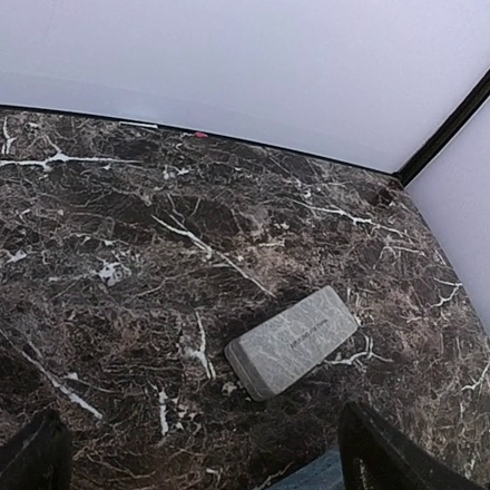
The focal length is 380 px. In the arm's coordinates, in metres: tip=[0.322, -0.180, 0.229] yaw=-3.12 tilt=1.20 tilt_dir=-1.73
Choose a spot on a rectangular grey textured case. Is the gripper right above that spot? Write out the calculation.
Rectangular grey textured case: pixel (290, 343)
Spot straight below the gripper: (86, 477)
Error right in the image ≈ 0.175 m
Error up in the image ≈ 0.133 m
Image right, in the arm's axes = (cos(yaw), sin(yaw)) = (cos(-3.12), sin(-3.12)) = (-1.000, -0.022)
Image up, in the arm's axes = (-sin(yaw), cos(yaw)) = (0.022, -1.000)
Move = error right × image right + error up × image up = 0.175 × (-1.000, -0.022) + 0.133 × (0.022, -1.000) = (-0.172, -0.137) m
New position = tip + move = (0.322, -0.180) + (-0.172, -0.137) = (0.150, -0.317) m
Distance to move = √((-0.172)² + (-0.137)²) = 0.220 m
Lined up (within 0.02 m)? 0.220 ≥ 0.02, so no
